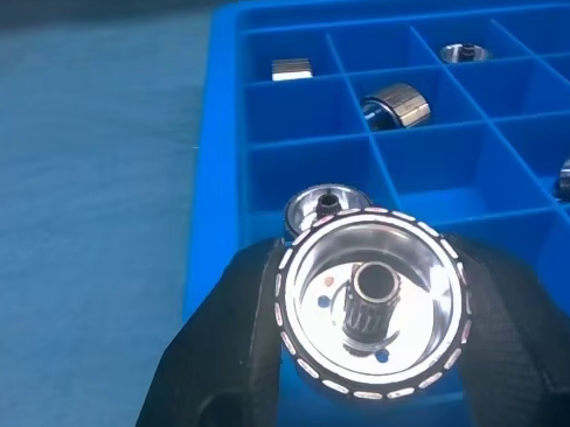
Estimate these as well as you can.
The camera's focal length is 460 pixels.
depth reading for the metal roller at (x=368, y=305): 7.9 cm
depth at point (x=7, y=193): 25.6 cm
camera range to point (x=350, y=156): 19.6 cm
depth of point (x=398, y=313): 8.5 cm
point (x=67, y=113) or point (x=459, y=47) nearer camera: point (x=459, y=47)
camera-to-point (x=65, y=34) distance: 42.8 cm
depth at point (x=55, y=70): 37.4 cm
